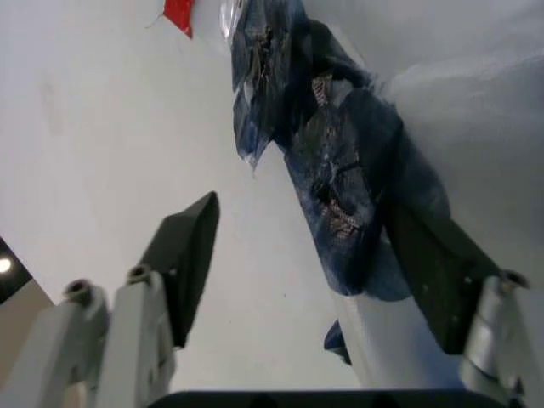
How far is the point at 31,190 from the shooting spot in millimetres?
461

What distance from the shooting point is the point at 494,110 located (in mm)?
101

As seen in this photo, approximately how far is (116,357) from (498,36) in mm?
145

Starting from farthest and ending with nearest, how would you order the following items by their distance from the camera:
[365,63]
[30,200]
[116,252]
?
[30,200] → [116,252] → [365,63]

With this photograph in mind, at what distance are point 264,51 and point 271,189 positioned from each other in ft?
0.268

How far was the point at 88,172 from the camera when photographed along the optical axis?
33.2 centimetres

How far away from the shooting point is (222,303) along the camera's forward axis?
0.284m

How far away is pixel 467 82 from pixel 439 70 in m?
0.011

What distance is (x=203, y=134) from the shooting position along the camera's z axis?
20.9 centimetres

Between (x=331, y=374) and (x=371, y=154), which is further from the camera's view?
(x=331, y=374)

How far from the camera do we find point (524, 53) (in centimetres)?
9.5

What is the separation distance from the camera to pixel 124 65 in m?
0.227

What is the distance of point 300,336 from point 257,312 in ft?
0.142

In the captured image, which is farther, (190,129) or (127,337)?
(190,129)

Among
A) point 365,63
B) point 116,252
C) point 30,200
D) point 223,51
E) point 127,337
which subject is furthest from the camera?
point 30,200

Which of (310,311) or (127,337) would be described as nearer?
(127,337)

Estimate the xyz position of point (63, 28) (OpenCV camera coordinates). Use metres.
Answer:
(-0.190, -0.123, 0.253)

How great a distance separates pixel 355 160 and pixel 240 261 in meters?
0.154

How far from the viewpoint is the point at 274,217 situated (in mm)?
202

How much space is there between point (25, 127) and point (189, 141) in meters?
0.320

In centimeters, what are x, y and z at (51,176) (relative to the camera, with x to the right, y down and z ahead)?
(-31.4, -3.2, 39.5)

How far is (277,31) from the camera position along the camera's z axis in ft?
0.396

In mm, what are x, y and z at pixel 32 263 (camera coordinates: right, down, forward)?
(-574, 106, 663)
